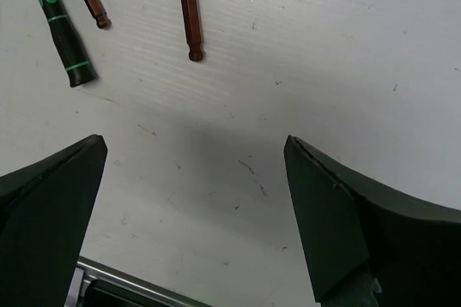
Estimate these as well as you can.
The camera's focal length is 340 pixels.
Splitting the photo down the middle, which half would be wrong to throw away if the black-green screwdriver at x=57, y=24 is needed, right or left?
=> left
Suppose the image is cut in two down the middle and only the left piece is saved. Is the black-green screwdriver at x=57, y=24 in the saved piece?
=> yes
